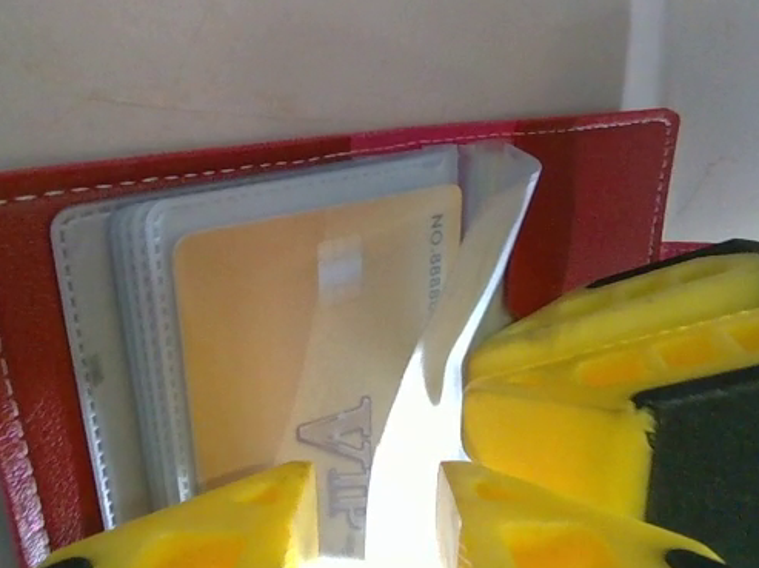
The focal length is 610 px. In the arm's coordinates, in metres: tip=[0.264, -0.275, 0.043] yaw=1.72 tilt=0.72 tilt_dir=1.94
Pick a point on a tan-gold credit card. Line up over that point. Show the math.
Tan-gold credit card: pixel (276, 331)
Spot straight below the gripper: (326, 454)
Error right in the image ≈ -0.008 m
Error up in the image ≈ 0.026 m
Image right, in the arm's axes = (cos(yaw), sin(yaw)) = (cos(1.72), sin(1.72)) = (-0.149, 0.989)
Image up, in the arm's axes = (-sin(yaw), cos(yaw)) = (-0.989, -0.149)
Move = error right * image right + error up * image up = -0.008 * (-0.149, 0.989) + 0.026 * (-0.989, -0.149) = (-0.025, -0.012) m
Goal = tip + move = (0.264, -0.275) + (-0.025, -0.012) = (0.239, -0.287) m
Length of the move = sqrt((-0.025)^2 + (-0.012)^2) = 0.028 m
Already lined up (within 0.02 m)? 0.028 >= 0.02, so no
